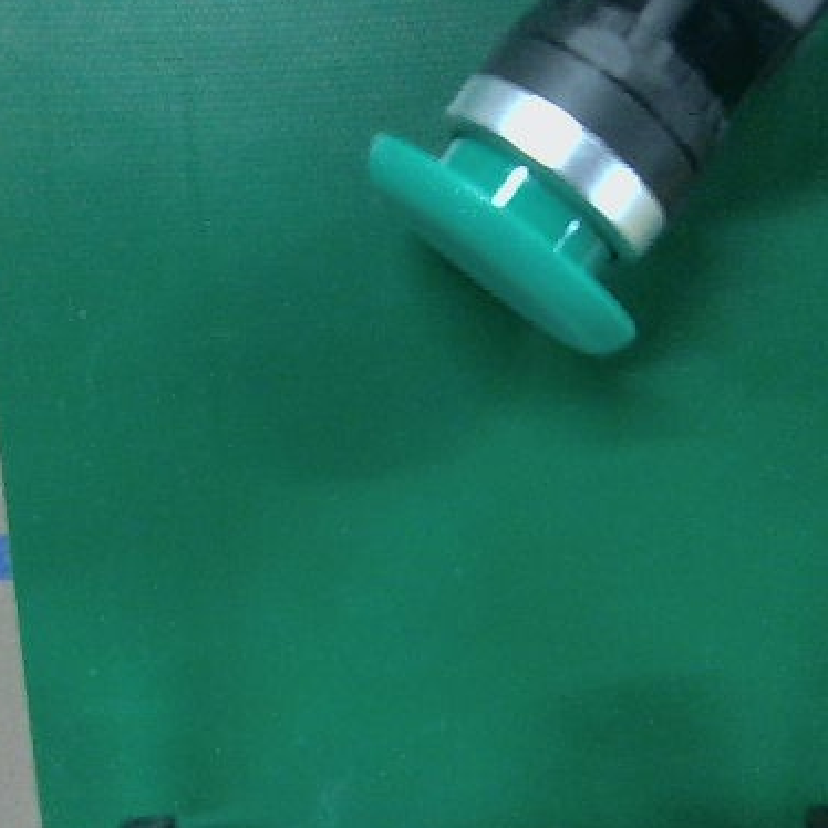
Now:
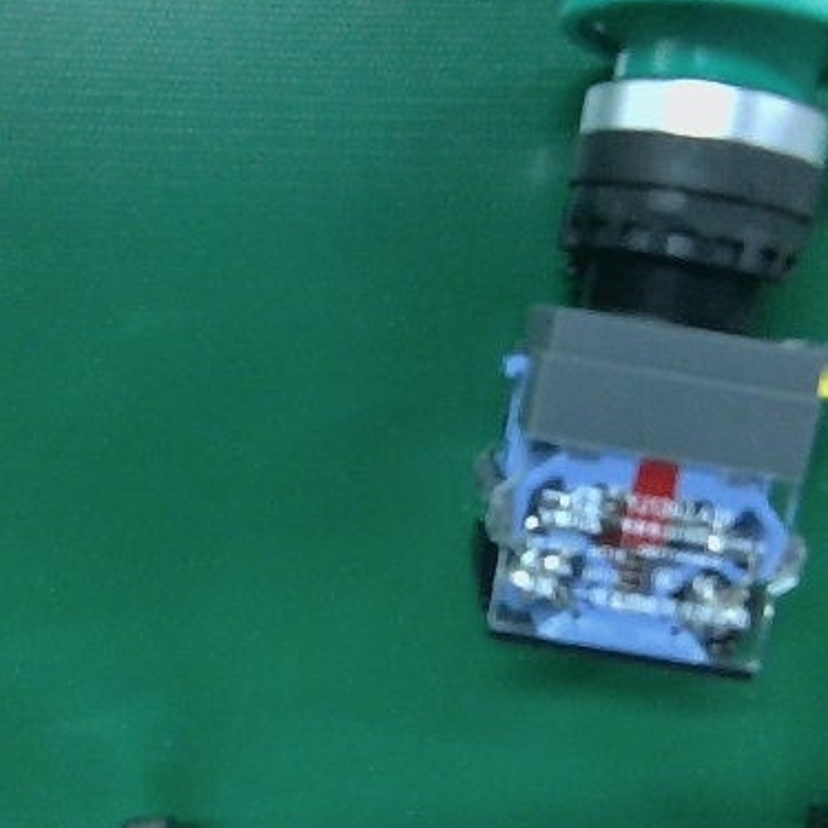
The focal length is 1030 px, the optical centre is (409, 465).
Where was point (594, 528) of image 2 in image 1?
moved
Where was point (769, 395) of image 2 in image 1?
moved
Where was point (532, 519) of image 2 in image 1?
moved
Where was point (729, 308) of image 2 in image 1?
moved
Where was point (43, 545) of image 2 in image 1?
[138, 397]
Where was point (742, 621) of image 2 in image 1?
moved
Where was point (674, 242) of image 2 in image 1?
moved
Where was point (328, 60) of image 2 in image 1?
out of view
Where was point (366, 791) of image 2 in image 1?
[459, 631]
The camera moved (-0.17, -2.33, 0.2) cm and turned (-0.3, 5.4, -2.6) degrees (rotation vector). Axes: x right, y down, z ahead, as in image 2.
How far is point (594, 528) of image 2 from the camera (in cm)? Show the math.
In image 1: it moved, so can't triangulate
Estimated depth ≈ 12.2 cm
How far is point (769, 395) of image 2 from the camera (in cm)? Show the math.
In image 1: it moved, so can't triangulate
Estimated depth ≈ 11.6 cm
